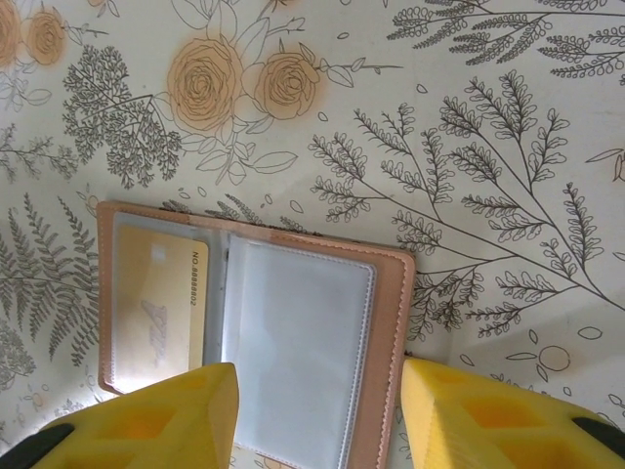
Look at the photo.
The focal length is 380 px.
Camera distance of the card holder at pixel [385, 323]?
Roughly 14 cm from the viewpoint.
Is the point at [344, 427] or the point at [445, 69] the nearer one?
The closer one is the point at [445, 69].
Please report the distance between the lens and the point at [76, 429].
That's 6 cm.
